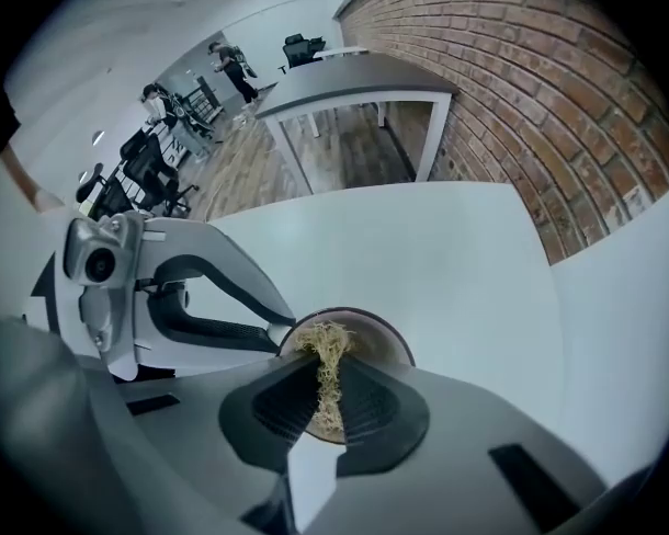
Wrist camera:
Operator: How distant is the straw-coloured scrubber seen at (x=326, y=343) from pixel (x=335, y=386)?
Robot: Roughly 32mm in a straight line.
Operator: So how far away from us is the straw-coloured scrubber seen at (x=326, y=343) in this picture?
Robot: I'd estimate 101mm.
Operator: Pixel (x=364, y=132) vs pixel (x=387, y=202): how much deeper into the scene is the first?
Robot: Pixel (x=364, y=132) is farther by 1080mm.
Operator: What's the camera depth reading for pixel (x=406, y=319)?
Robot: Roughly 163mm.
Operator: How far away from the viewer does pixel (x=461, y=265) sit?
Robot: About 167mm.
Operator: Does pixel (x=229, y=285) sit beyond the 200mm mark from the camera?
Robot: no
